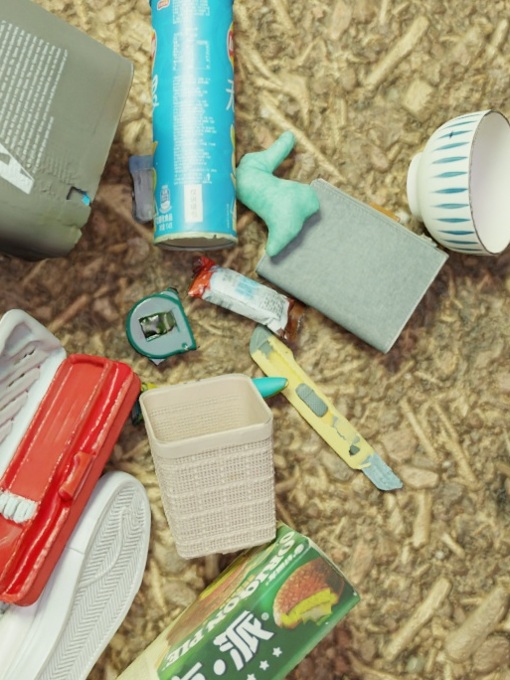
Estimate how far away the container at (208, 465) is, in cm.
70.7
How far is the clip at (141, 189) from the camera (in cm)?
76.4
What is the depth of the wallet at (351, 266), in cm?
76.5
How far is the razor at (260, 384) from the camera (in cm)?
75.3
